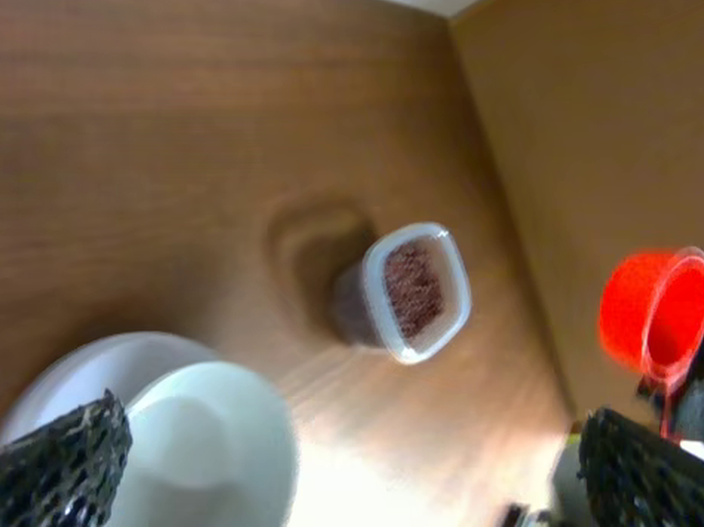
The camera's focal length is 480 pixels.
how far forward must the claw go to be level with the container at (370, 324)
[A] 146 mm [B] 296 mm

B

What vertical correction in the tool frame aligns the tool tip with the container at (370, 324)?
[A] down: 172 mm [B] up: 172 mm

A

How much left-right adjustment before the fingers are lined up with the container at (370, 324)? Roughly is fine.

right: 6 mm

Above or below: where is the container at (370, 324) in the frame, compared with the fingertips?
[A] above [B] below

A

